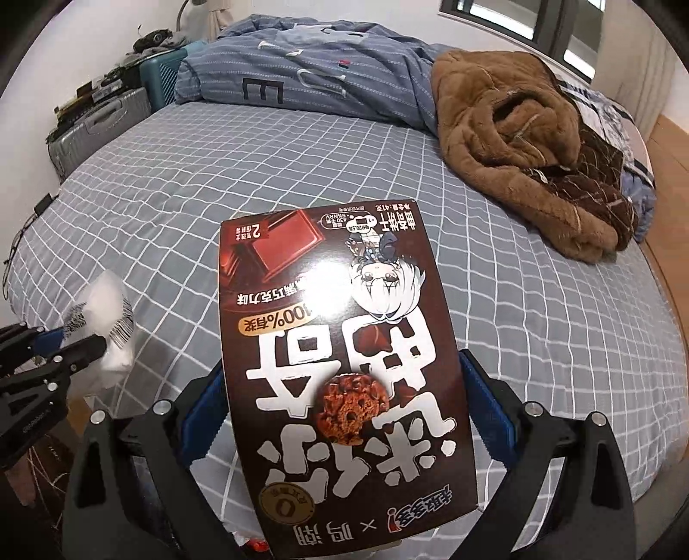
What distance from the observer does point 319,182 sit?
29.6 cm

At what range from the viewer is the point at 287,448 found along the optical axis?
0.250 feet

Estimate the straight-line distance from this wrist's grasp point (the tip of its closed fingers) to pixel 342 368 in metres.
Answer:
0.040

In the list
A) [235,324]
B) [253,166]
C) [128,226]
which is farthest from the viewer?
[253,166]

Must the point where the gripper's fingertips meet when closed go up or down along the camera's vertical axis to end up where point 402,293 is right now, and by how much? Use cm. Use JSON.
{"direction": "up", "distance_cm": 3.2}

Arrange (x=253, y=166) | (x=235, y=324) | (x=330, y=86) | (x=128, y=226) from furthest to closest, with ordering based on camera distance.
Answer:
(x=330, y=86)
(x=253, y=166)
(x=128, y=226)
(x=235, y=324)

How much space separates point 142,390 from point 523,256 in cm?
41.0

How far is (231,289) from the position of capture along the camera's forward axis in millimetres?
97

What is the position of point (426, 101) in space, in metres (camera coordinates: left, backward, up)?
(-0.132, -0.376, 0.315)

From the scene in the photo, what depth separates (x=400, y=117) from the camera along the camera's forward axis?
41.1 cm

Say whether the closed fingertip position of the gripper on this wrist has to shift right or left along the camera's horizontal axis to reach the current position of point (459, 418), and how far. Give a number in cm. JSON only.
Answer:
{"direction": "right", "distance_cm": 4.0}

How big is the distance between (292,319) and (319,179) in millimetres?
245

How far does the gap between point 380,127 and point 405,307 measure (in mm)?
416

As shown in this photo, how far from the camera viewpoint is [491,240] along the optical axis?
10.90 inches

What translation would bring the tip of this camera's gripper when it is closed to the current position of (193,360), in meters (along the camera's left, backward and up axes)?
(0.124, -0.044, -0.025)

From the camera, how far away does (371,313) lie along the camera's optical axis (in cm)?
9.8

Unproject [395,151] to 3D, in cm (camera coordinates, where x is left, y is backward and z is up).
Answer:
(-6.8, -36.4, 19.6)

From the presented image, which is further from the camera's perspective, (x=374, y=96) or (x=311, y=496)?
(x=374, y=96)

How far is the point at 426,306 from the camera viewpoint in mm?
101

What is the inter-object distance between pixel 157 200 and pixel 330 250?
0.948 feet

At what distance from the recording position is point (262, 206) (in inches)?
10.33

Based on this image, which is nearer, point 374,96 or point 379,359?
point 379,359

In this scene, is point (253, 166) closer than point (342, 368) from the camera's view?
No

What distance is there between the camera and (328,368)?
89 mm

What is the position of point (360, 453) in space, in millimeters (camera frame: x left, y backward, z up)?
(-3, -78, -59)

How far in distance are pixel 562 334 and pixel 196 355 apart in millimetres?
356

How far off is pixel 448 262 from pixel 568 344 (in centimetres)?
17.3
